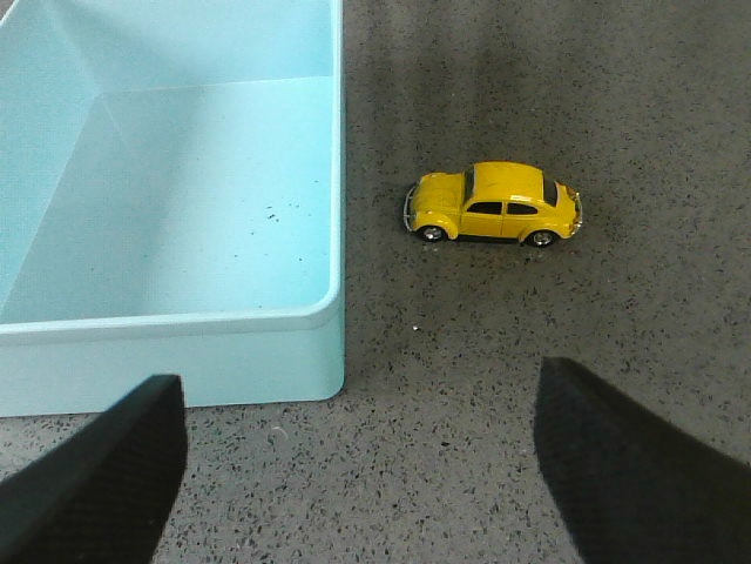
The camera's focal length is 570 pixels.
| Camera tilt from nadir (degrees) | 36 deg |
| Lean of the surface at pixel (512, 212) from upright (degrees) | 3 deg |
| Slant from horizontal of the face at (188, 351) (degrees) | 86 deg |
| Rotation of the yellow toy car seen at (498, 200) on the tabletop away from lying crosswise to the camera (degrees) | 11 deg |
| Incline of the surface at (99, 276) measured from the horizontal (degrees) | 0 deg |
